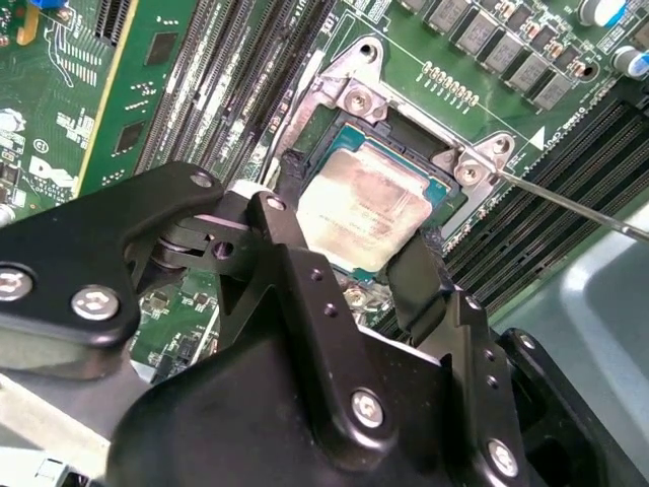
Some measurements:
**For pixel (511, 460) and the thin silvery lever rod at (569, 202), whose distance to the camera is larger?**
The thin silvery lever rod at (569, 202).

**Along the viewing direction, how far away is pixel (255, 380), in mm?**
Around 66 millimeters.

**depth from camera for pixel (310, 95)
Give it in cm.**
Around 13.0 centimeters.

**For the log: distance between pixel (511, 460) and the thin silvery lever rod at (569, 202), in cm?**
Around 7.2 centimeters.

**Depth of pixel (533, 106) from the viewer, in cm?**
Around 13.0 centimeters.

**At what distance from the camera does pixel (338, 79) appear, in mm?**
Around 126 millimeters.

